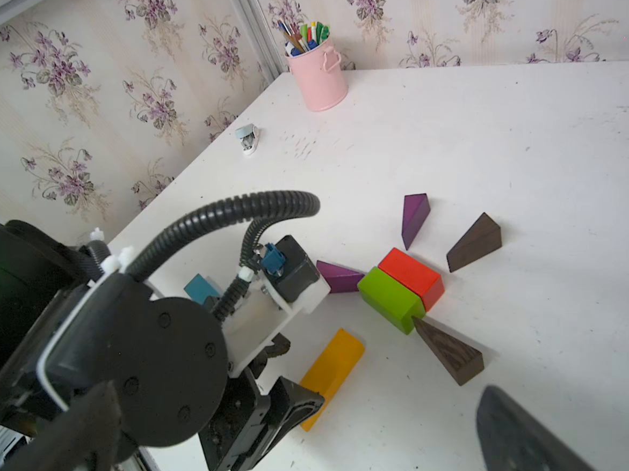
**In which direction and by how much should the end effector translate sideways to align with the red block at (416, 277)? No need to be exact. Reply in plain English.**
Maybe 126 millimeters to the right.

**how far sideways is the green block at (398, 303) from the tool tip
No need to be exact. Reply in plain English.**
Just about 104 millimeters to the right.

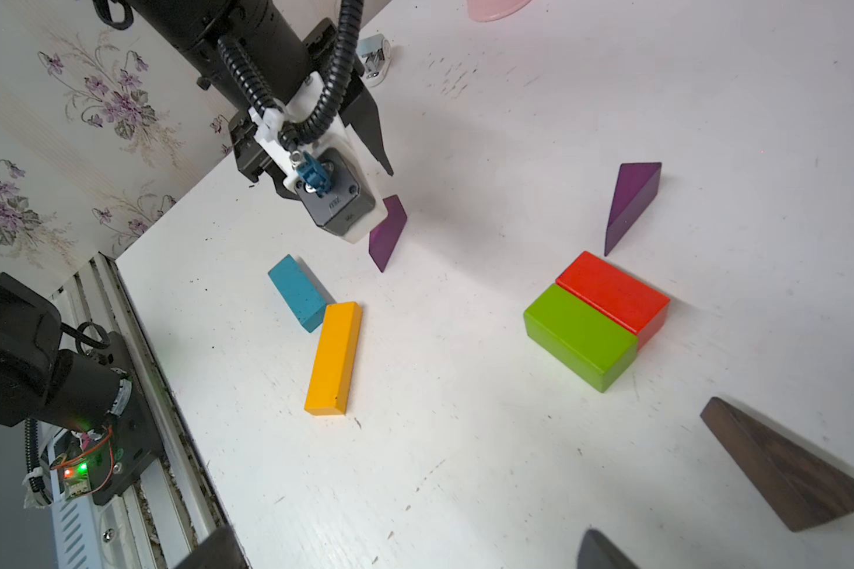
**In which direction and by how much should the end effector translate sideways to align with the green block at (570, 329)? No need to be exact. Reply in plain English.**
Maybe 106 millimeters to the right.

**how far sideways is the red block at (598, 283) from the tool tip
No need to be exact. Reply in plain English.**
Just about 126 millimeters to the right.

